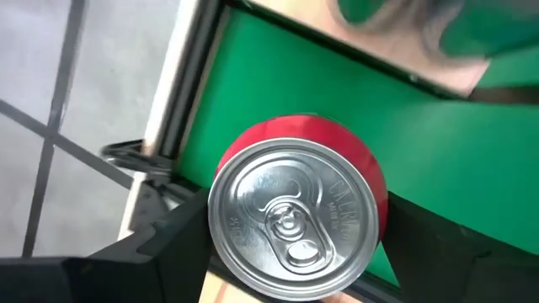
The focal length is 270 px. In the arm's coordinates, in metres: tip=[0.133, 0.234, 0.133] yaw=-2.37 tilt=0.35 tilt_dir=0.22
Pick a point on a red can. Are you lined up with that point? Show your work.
Red can: at (294, 220)
Where the gripper would land: (297, 201)
Gap right in the picture ≈ 0.004 m
Gap up in the picture ≈ 0.001 m
Picture right, in the arm's axes = (cos(yaw), sin(yaw)) = (cos(-2.37), sin(-2.37)) = (-0.717, -0.697)
Picture up, in the arm's axes = (-sin(yaw), cos(yaw)) = (0.697, -0.717)
Move = gap right × picture right + gap up × picture up = 0.004 × (-0.717, -0.697) + 0.001 × (0.697, -0.717) = (-0.002, -0.004) m
Goal = tip + move = (0.133, 0.234) + (-0.002, -0.004) = (0.131, 0.230) m
Length of the move = √((-0.002)² + (-0.004)²) = 0.004 m
Lined up (within 0.02 m)? 0.004 < 0.02, so yes
